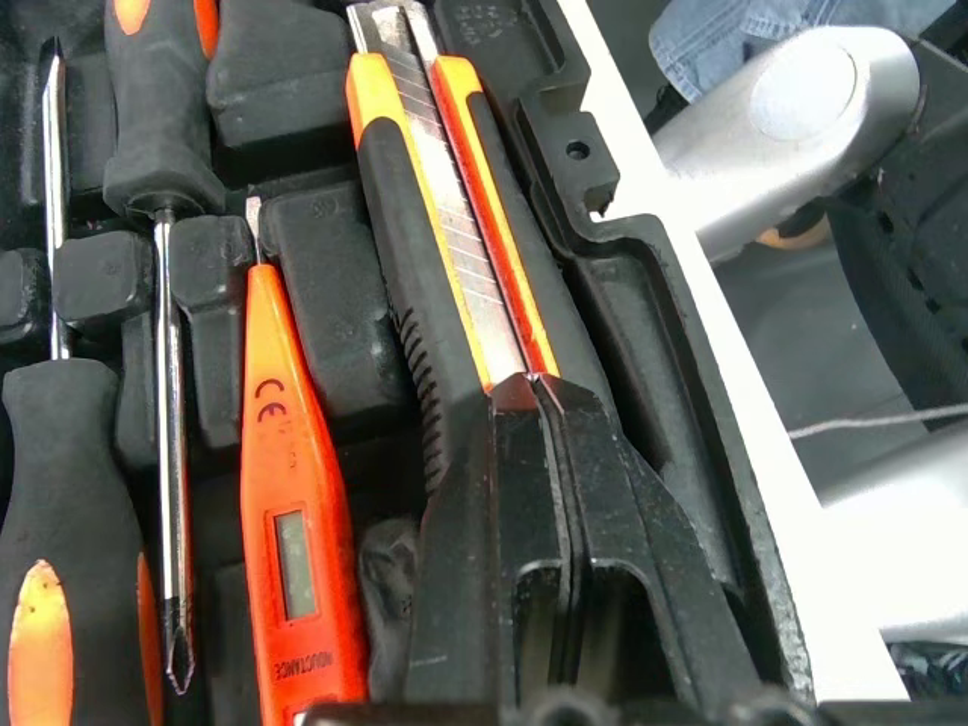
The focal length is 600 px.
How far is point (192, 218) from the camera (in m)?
0.122
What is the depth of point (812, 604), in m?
0.111
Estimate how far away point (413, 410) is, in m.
0.115
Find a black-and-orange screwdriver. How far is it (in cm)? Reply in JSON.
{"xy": [297, 533], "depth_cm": 9.8}
